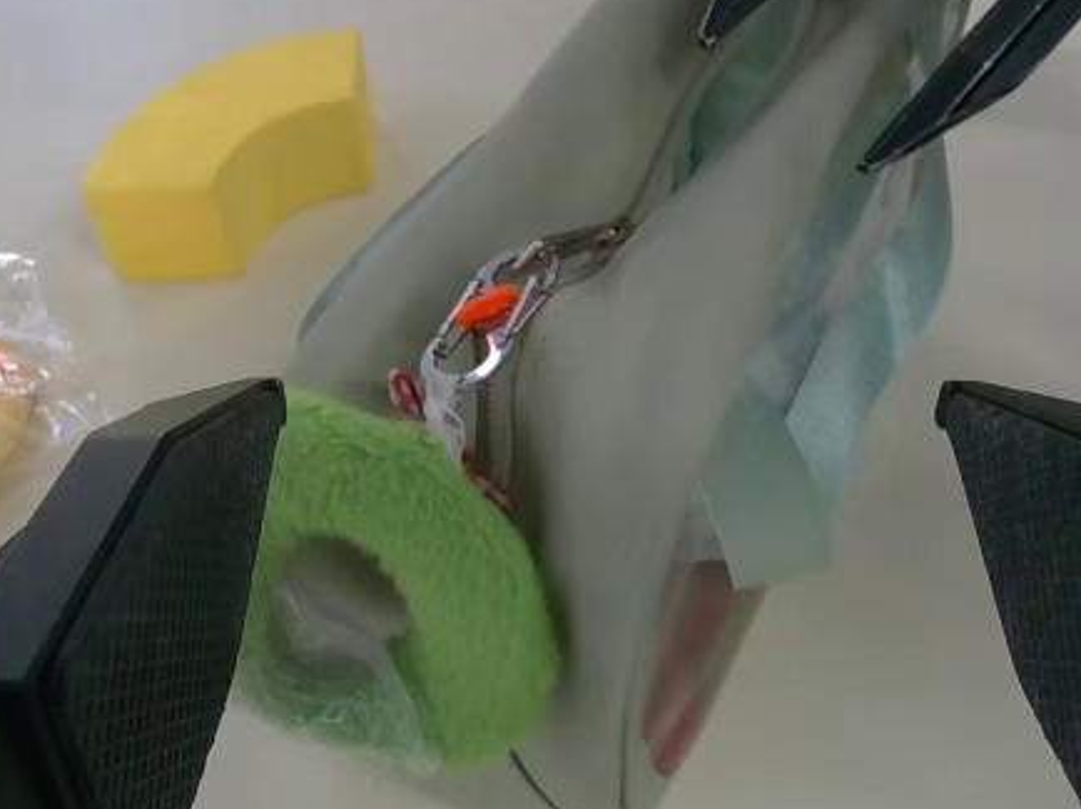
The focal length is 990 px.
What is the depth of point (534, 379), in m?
0.154
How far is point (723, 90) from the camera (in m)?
0.219
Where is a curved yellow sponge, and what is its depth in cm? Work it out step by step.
Pixel: (230, 155)
Edge pixels: (103, 243), (364, 77)
Apparent size = √((364 − 103)² + (243 − 77)²) = 309 px
Real size ≈ 11.7 cm
Depth = focal length × real size / apparent size = 990 × 11.7 / 309 = 37.5 cm
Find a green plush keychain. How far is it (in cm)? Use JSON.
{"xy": [402, 591], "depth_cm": 13.6}
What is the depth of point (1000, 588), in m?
0.092
